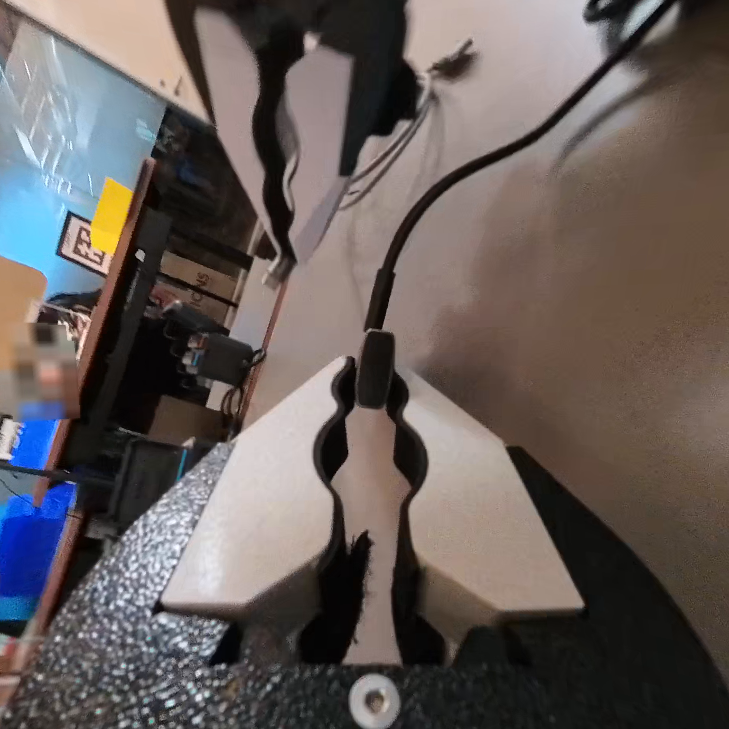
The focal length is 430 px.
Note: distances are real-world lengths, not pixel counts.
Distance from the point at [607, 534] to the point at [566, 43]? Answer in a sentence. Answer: As the crow flies, the point at [566, 43] to the point at [607, 534] is 9 inches.
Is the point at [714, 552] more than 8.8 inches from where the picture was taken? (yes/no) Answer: no
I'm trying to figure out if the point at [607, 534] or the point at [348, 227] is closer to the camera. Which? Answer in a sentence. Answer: Depth-wise, of the point at [607, 534] and the point at [348, 227], the nearer is the point at [607, 534].
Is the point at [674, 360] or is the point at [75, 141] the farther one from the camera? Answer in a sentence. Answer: Ranking the point at [674, 360] and the point at [75, 141] by depth, the farther comes out as the point at [75, 141].
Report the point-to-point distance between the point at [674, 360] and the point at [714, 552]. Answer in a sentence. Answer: The estimated distance from the point at [714, 552] to the point at [674, 360] is 2 inches.
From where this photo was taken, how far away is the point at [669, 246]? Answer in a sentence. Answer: The distance between the camera and the point at [669, 246] comes out to 5 inches.
